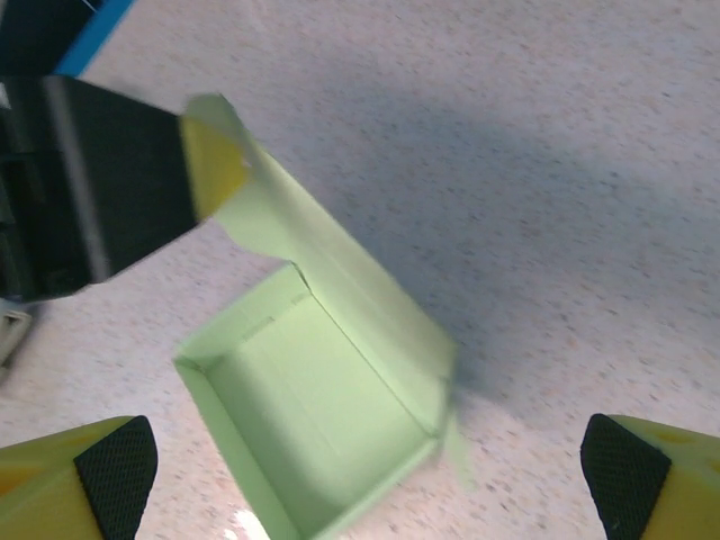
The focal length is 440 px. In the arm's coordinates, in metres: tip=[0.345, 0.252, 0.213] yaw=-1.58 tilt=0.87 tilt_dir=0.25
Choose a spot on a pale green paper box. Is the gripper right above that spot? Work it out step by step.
Pale green paper box: at (318, 377)
Where the gripper would land: (466, 443)
Gap right in the picture: about -0.099 m
Gap up in the picture: about 0.046 m
Picture right, in the arm's axes = (cos(yaw), sin(yaw)) = (cos(-1.58), sin(-1.58)) = (-0.009, -1.000)
Picture up, in the arm's axes = (-sin(yaw), cos(yaw)) = (1.000, -0.009)
Move = gap right * picture right + gap up * picture up = -0.099 * (-0.009, -1.000) + 0.046 * (1.000, -0.009) = (0.047, 0.099) m
Goal = tip + move = (0.345, 0.252) + (0.047, 0.099) = (0.392, 0.351) m
Length of the move = sqrt(0.047^2 + 0.099^2) = 0.110 m
Lined up (within 0.02 m)? 0.110 >= 0.02, so no
